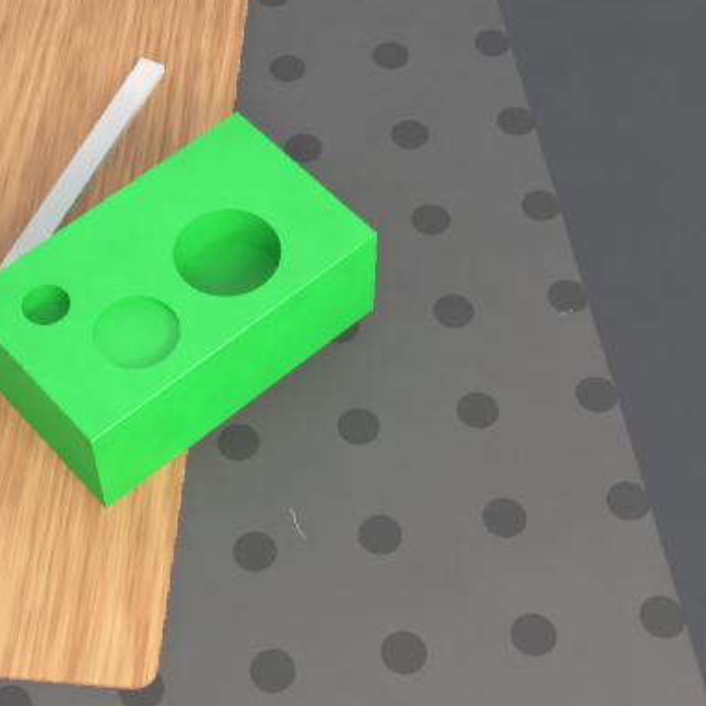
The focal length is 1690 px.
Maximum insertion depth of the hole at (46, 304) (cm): 1.3
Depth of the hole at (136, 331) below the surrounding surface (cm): 0.4
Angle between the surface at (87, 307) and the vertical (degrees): 90
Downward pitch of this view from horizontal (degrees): 57
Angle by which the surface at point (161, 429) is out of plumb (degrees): 0
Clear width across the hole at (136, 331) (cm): 3.7
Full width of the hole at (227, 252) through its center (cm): 4.8
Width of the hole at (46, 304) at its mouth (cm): 2.1
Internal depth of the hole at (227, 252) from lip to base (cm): 2.5
